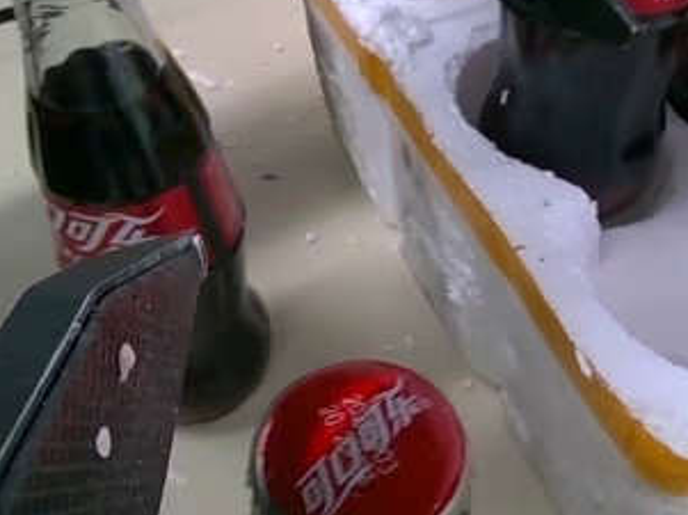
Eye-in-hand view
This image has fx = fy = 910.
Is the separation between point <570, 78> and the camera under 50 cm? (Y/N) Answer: Y
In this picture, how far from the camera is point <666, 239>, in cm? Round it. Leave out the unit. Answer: 27
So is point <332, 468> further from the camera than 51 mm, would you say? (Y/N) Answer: Y
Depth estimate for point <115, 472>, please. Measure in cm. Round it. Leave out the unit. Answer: 8
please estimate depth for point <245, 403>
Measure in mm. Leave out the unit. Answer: 319
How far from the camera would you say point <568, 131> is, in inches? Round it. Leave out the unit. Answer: 10
